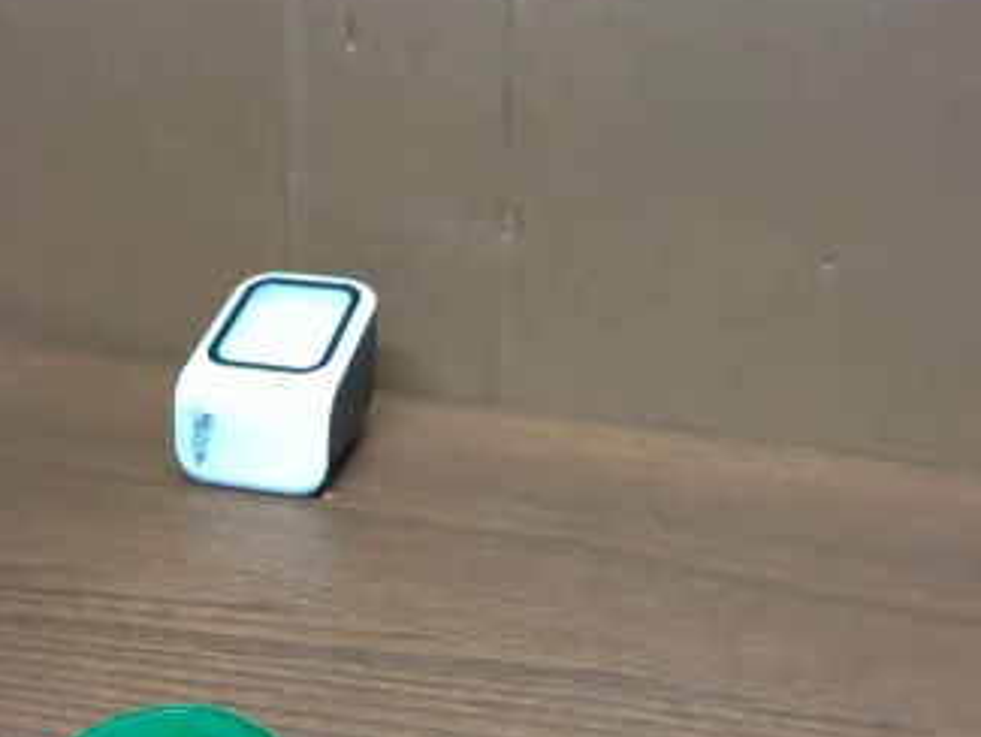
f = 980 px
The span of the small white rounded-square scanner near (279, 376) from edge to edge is 10.4 cm.
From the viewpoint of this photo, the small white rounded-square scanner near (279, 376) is 52.5 cm away.
